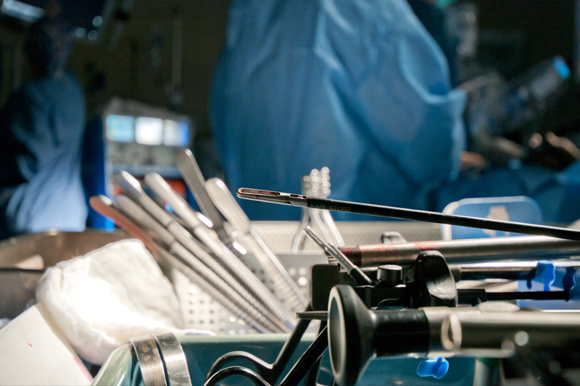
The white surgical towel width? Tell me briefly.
Somewhere near 3.3 inches.
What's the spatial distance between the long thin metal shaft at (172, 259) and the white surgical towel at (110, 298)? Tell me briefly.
Estimated: 1.9 inches.
